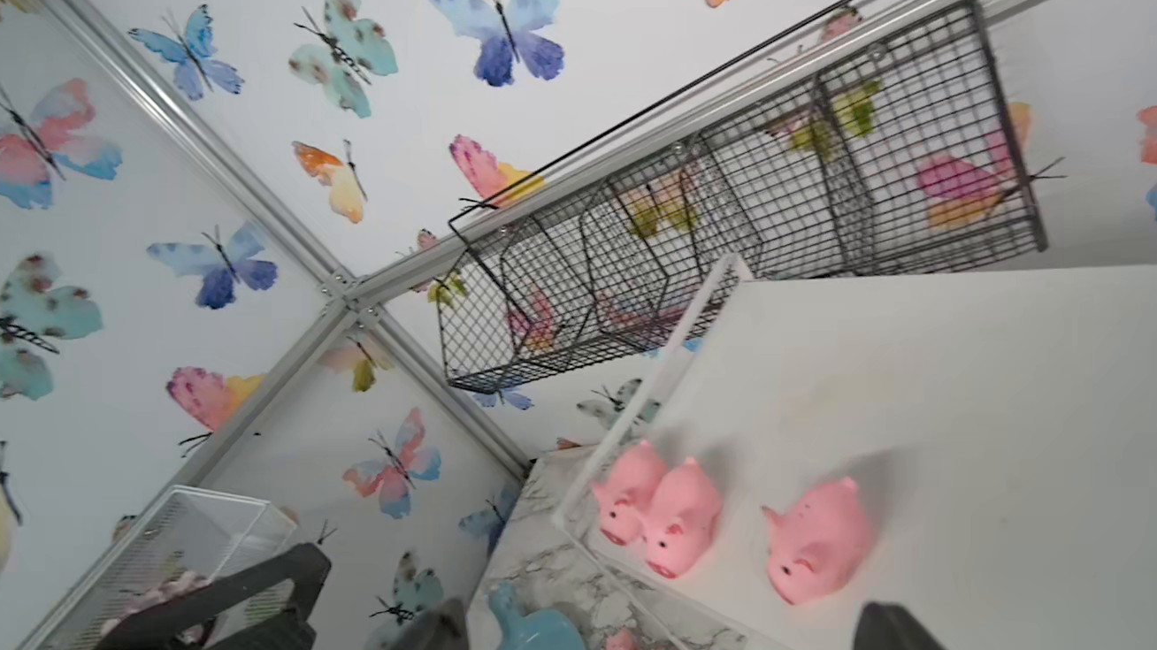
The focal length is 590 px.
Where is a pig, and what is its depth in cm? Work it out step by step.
Position in the image: (825, 537)
Edge pixels: (768, 561), (870, 521)
Apparent size = sqrt((870 - 768)**2 + (561 - 521)**2) = 110 px
True size ~ 4.3 cm
Distance = focal length * true size / apparent size = 590 * 4.3 / 110 = 23.1 cm
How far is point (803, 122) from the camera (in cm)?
51.6
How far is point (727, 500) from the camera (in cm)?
29.3
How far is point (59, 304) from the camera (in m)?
0.64
